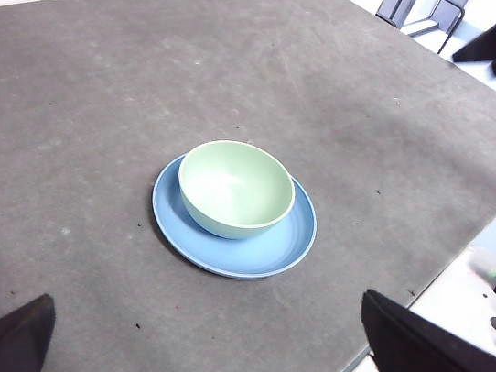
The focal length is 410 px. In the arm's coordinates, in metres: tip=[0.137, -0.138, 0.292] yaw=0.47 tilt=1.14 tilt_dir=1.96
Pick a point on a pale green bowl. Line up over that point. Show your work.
Pale green bowl: at (236, 189)
Where the gripper would land: below the picture
Error right in the picture ≈ 0.074 m
Error up in the picture ≈ 0.318 m
Picture right, in the arm's axes = (cos(yaw), sin(yaw)) = (cos(0.47), sin(0.47)) = (0.892, 0.453)
Picture up, in the arm's axes = (-sin(yaw), cos(yaw)) = (-0.453, 0.892)
Move = error right × picture right + error up × picture up = 0.074 × (0.892, 0.453) + 0.318 × (-0.453, 0.892) = (-0.078, 0.317) m
Target = tip + move = (0.137, -0.138) + (-0.078, 0.317) = (0.059, 0.179) m
Length of the move = √((-0.078)² + 0.317²) = 0.326 m
Lined up to begin with (within 0.02 m)? 0.326 ≥ 0.02, so no
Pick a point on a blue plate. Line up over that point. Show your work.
Blue plate: at (263, 256)
Where the gripper would land: below the picture
Error right in the picture ≈ 0.103 m
Error up in the picture ≈ 0.223 m
Picture right, in the arm's axes = (cos(yaw), sin(yaw)) = (cos(0.47), sin(0.47)) = (0.892, 0.453)
Picture up, in the arm's axes = (-sin(yaw), cos(yaw)) = (-0.453, 0.892)
Move = error right × picture right + error up × picture up = 0.103 × (0.892, 0.453) + 0.223 × (-0.453, 0.892) = (-0.009, 0.246) m
Target = tip + move = (0.137, -0.138) + (-0.009, 0.246) = (0.128, 0.108) m
Length of the move = √((-0.009)² + 0.246²) = 0.246 m
Lined up to begin with (within 0.02 m)? 0.246 ≥ 0.02, so no
